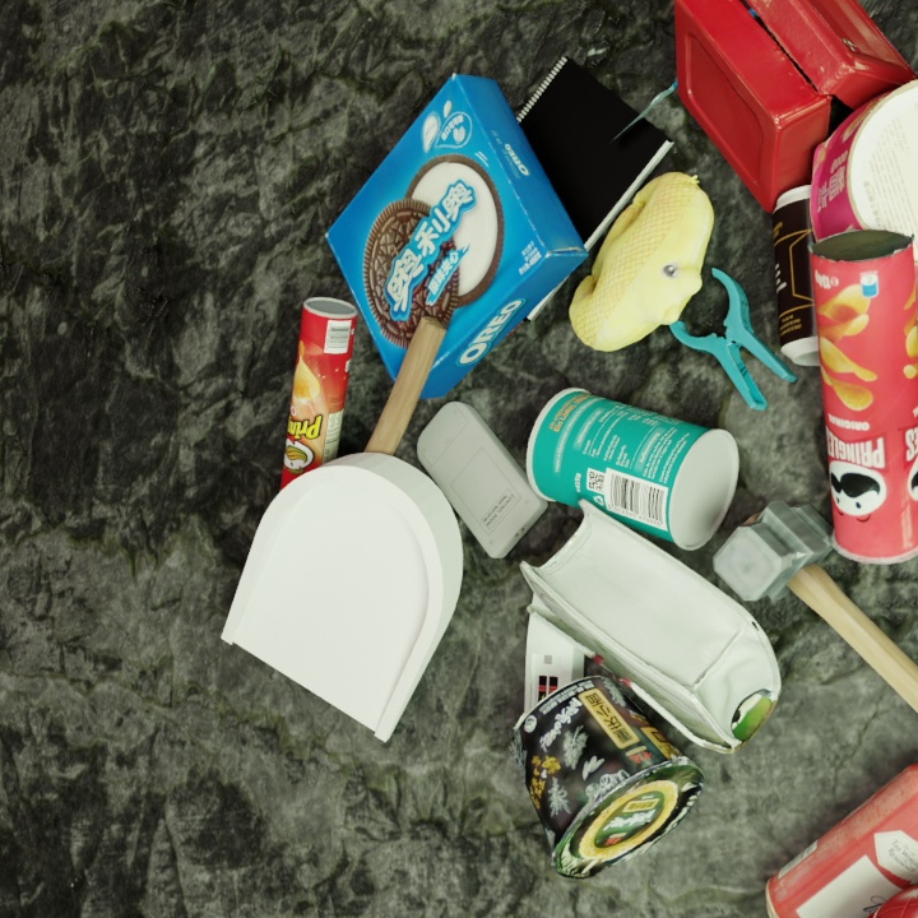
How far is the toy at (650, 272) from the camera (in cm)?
98.9
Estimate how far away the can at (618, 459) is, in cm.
96.4
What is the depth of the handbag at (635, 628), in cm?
92.0
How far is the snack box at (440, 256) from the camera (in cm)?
106.8
